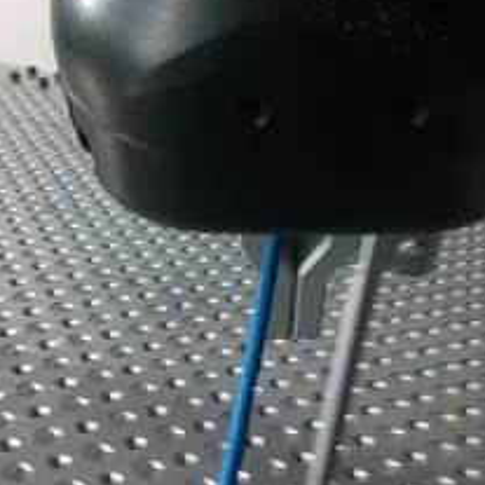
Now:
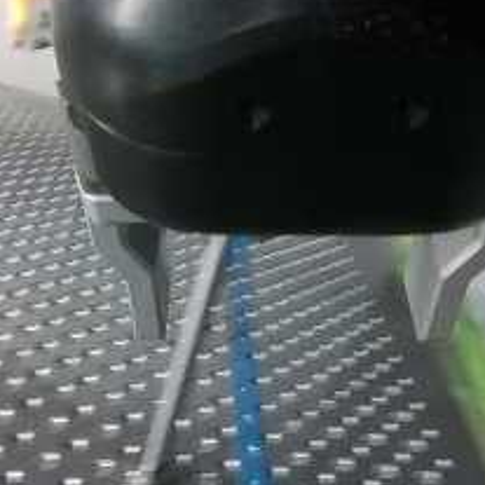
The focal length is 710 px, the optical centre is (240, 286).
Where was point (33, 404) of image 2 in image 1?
[211, 428]
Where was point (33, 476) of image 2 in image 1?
out of view
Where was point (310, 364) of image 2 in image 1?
out of view
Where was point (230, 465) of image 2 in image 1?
out of view
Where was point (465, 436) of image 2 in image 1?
out of view
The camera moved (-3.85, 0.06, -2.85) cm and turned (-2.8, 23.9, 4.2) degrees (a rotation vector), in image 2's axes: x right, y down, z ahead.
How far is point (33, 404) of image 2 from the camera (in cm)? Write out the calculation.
Match in image 1: (211, 428)
Lens distortion: small
Without the rotation = (211, 428) rotated by (2.8, -23.9, -4.2) degrees = (-97, 419)
Disparity in x = -97 - 33 = -130 px
Pixels from centre = -97 - 240 = -337 px
Depth = (focal length × move right - pixels from centre × move ahead) / disparity = (710 × (-3.85) - (-337) × (-2.85)) / (-130) = (-2733.5 - 960.45) / (-130) = -3693.95 / (-130) = 28.4 cm
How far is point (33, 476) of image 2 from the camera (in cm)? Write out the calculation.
Match in image 1: out of view, so can't triangulate
Estimated depth ≈ 24.7 cm
